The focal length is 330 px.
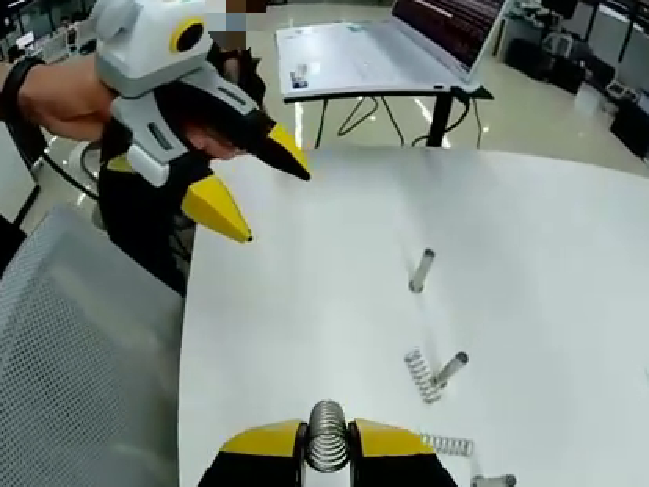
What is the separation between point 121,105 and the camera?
6.79 inches

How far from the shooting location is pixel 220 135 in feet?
0.800

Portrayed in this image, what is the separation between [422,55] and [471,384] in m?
0.459

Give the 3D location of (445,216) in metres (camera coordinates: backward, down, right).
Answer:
(-0.420, -0.038, 0.161)

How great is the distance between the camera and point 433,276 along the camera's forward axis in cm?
35.5

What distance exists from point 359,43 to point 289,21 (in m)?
4.396

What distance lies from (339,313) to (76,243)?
0.254 meters

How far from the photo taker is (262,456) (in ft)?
0.248

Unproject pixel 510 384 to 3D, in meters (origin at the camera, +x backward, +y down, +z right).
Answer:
(-0.270, 0.135, 0.186)

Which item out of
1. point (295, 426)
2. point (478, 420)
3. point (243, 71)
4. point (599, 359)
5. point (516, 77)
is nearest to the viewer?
point (295, 426)

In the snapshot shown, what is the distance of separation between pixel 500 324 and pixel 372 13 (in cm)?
516.5

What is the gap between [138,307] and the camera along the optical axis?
279 mm

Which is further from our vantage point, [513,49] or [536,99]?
[513,49]

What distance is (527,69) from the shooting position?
3.557 m

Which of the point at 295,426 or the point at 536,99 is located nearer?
the point at 295,426

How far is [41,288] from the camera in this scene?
0.605ft

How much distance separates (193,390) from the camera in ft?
0.864

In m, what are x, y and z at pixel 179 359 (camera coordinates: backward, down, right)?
(-0.302, 0.116, -0.149)

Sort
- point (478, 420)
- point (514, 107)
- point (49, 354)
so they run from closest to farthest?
point (49, 354), point (478, 420), point (514, 107)

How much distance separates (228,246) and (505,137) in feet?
8.351

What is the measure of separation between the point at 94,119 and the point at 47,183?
2.484m

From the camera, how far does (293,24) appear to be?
146.95 inches
